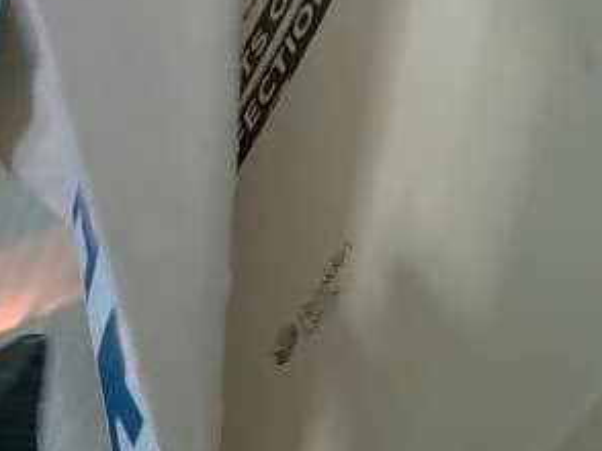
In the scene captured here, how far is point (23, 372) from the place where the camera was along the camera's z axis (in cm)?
8.7

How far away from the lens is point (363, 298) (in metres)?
0.103

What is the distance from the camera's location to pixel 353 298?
10.4 centimetres

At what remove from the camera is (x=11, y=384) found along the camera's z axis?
8.5cm
